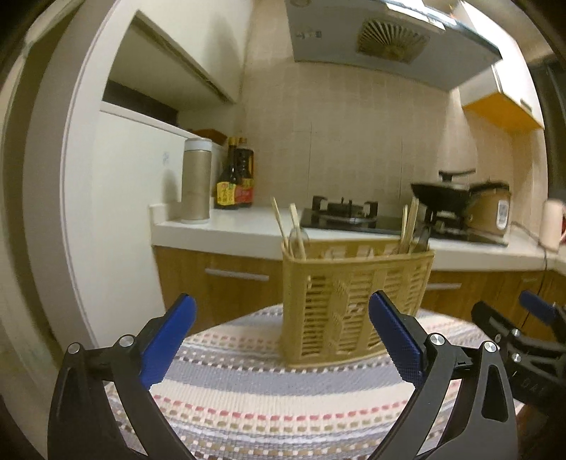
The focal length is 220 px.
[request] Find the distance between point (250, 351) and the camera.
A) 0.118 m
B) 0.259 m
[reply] B
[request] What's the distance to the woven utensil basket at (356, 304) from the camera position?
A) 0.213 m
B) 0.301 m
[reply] A
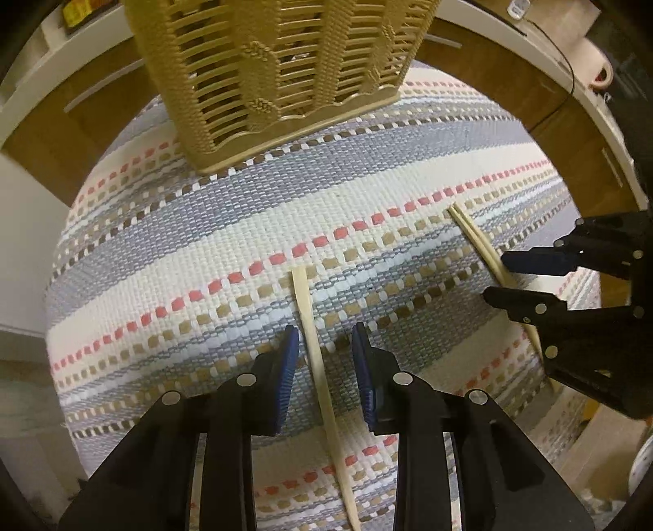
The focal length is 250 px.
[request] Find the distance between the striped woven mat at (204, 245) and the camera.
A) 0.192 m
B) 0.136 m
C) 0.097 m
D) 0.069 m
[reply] B
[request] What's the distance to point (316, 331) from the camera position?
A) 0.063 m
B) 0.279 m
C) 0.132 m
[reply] C
